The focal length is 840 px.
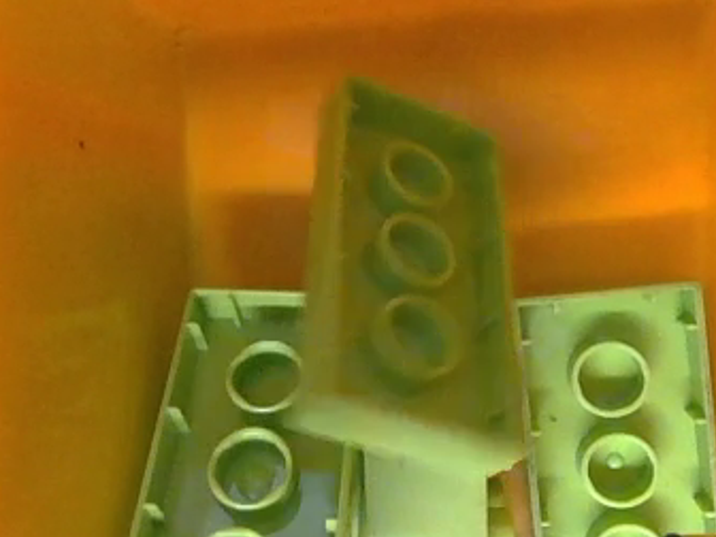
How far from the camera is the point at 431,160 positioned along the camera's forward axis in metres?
0.125

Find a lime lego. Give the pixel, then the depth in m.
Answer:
(412,275), 0.112 m

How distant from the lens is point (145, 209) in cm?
14.2

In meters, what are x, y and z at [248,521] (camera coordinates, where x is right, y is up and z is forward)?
(-0.016, -0.037, 0.122)

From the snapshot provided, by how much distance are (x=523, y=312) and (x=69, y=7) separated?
92 mm

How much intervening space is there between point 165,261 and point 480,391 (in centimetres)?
6.8

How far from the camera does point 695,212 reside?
154 mm

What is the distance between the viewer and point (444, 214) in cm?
12.2

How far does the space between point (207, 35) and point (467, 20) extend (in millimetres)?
49

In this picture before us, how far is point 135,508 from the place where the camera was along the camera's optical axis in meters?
0.132

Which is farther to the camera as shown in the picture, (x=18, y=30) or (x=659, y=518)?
(x=659, y=518)

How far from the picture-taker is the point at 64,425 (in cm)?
11.2

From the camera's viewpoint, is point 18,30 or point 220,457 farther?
point 220,457

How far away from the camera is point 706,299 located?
15.3cm

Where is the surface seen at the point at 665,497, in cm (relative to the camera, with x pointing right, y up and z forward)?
(5.3, -4.0, 14.8)

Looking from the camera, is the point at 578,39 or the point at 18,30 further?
the point at 578,39

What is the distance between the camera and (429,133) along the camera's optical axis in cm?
12.7

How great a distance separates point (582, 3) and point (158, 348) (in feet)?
0.318
